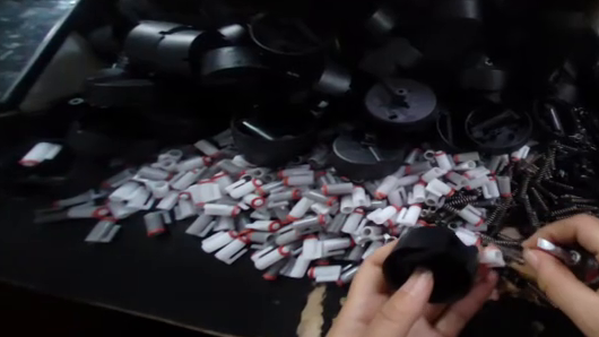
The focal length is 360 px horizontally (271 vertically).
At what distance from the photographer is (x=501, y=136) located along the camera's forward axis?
0.825 feet

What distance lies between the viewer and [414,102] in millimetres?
240

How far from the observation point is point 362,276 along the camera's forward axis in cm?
23.8

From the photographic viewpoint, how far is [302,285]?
285 millimetres

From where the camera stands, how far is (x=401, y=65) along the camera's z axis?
0.27 metres

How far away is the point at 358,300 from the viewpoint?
0.23 m

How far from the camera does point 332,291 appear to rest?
0.28m

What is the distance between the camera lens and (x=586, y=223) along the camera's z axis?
0.582 feet

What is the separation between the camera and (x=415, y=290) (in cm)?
20.8
